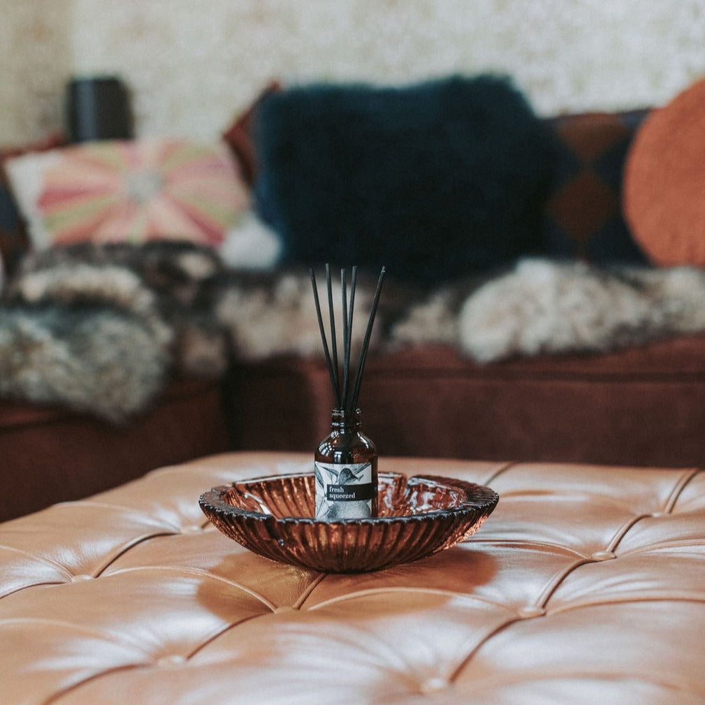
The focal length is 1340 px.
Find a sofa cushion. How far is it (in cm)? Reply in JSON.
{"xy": [402, 175], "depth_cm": 229.4}
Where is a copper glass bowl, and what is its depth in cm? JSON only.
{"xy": [349, 540], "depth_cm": 116.7}
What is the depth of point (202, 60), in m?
3.182
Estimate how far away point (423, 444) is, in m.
2.049
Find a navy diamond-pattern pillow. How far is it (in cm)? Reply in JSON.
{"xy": [592, 189], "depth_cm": 234.5}
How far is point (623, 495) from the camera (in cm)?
140.1
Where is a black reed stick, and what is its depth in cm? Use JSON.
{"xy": [346, 336], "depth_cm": 120.6}
